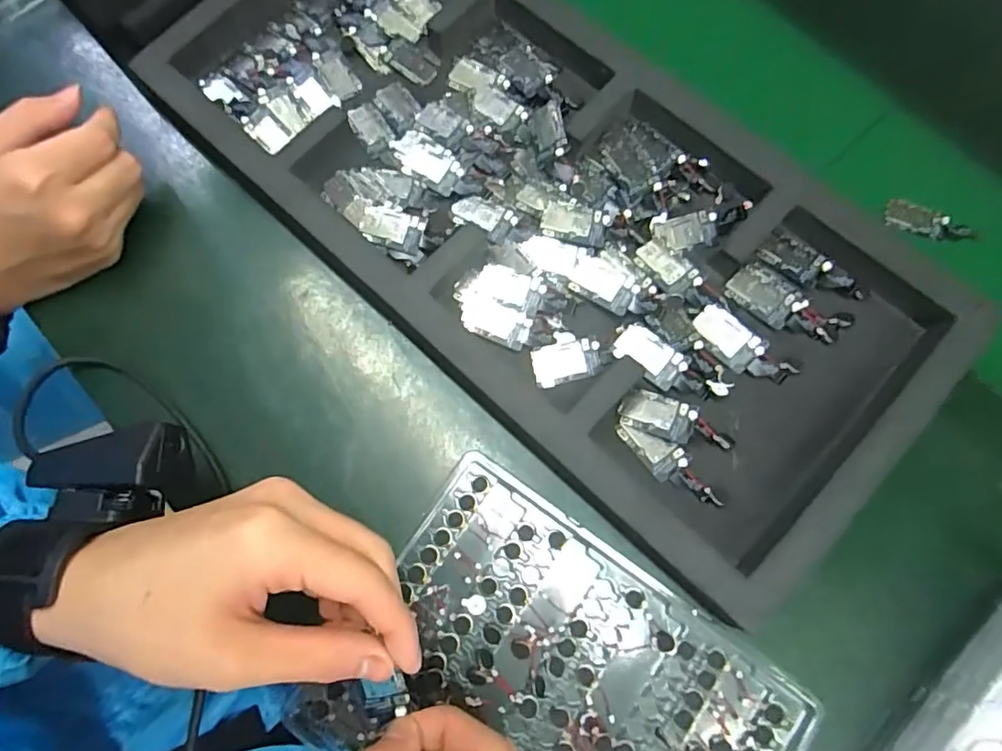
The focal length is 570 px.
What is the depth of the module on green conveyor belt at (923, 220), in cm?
36.5
